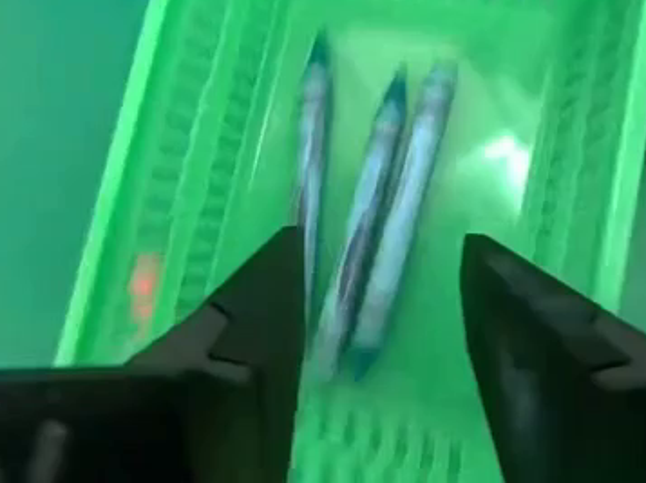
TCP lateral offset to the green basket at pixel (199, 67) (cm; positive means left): 4.6
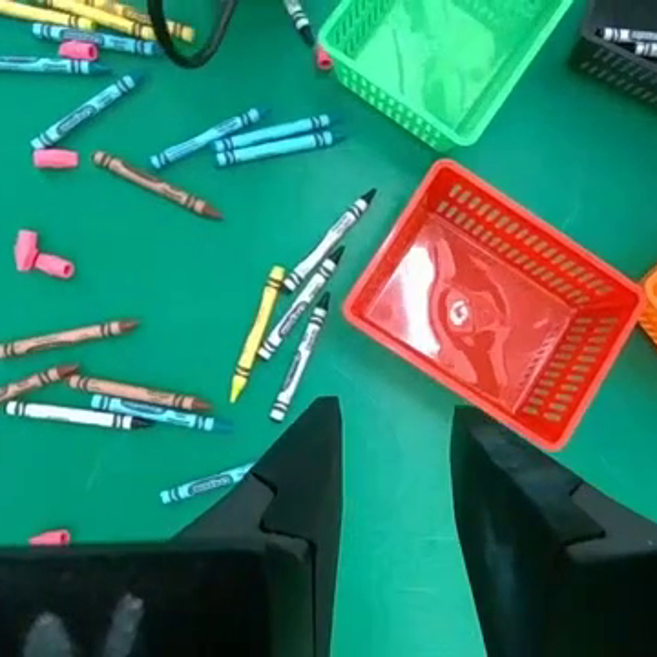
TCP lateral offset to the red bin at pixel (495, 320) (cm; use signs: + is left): -9.0
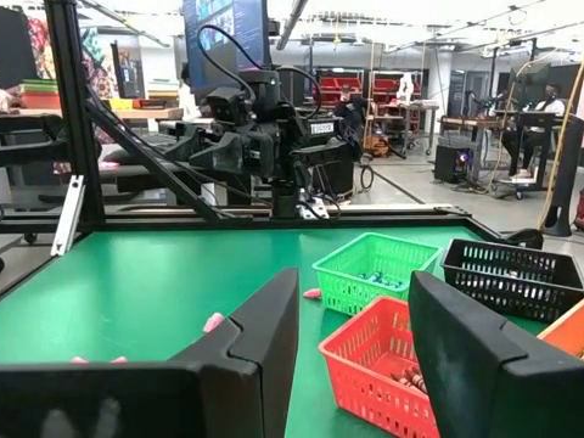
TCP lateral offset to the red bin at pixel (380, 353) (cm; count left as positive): -5.7
